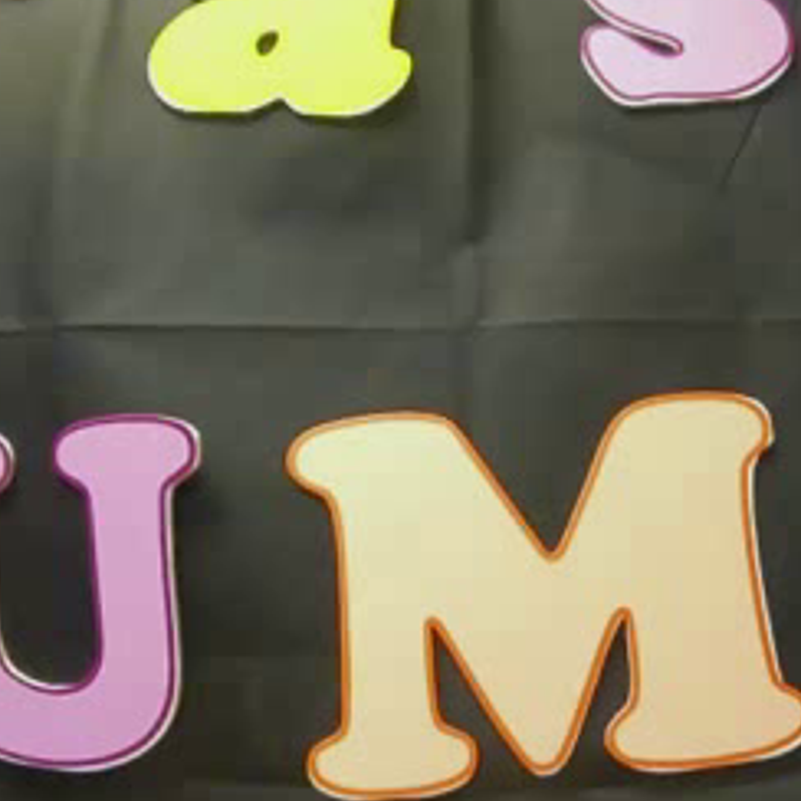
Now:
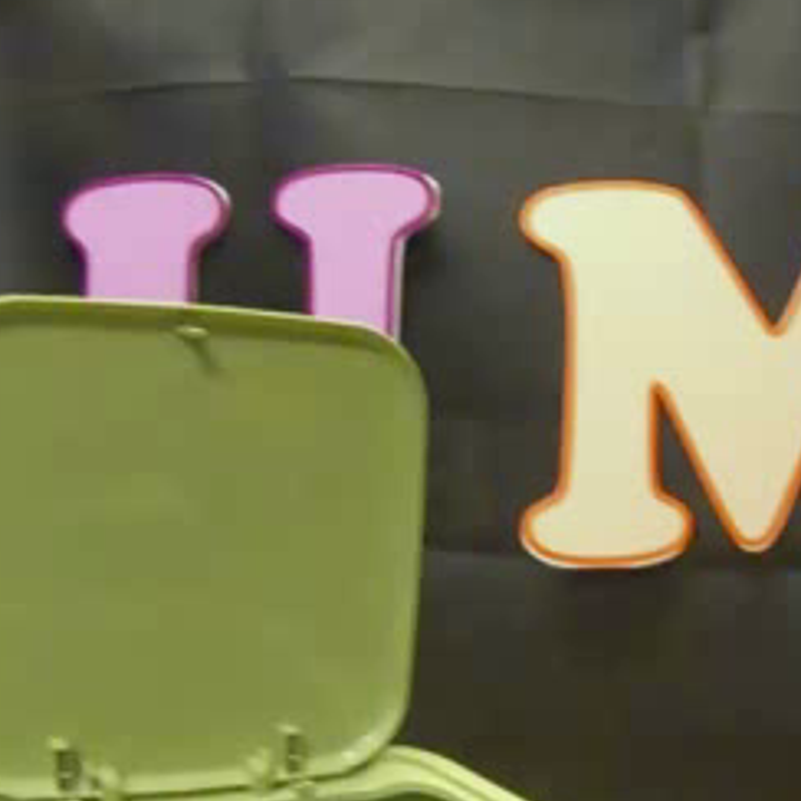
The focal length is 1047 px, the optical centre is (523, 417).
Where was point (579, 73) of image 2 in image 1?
[345, 299]
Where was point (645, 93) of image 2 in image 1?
[412, 314]
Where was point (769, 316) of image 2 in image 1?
[545, 540]
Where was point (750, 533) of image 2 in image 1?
[540, 758]
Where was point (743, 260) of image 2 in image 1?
[515, 485]
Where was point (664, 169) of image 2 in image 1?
[433, 393]
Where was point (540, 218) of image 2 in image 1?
[306, 458]
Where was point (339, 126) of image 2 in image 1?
[113, 372]
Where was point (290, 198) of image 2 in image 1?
[68, 450]
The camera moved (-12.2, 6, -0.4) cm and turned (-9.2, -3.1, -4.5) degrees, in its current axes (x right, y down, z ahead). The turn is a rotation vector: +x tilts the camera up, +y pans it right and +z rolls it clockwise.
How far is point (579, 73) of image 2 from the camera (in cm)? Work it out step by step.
In image 1: (345, 299)
Lens distortion: too large to triangulate
Estimated depth ≈ 74.8 cm
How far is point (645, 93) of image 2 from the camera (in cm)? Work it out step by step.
In image 1: (412, 314)
Lens distortion: too large to triangulate
Estimated depth ≈ 74.5 cm
